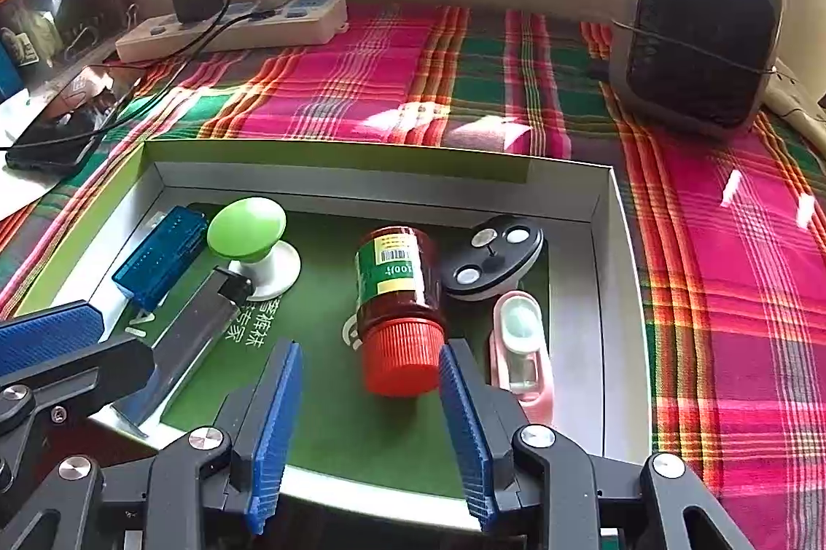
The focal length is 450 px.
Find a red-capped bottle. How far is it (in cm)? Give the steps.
Location: (399, 288)
Edges: (388, 226), (410, 395)
Apparent size = sqrt((410 - 388)^2 + (395 - 226)^2) = 170 px
Real size: about 6.1 cm
Depth = focal length * real size / apparent size = 450 * 6.1 / 170 = 16.1 cm
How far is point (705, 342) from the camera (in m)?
0.15
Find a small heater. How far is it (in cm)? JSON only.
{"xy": [695, 44], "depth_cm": 20.4}
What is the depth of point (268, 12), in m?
0.37
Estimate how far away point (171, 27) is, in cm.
41.1
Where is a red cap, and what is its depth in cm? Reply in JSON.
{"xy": [399, 350], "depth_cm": 13.7}
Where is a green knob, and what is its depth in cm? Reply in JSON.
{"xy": [249, 226], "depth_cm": 17.6}
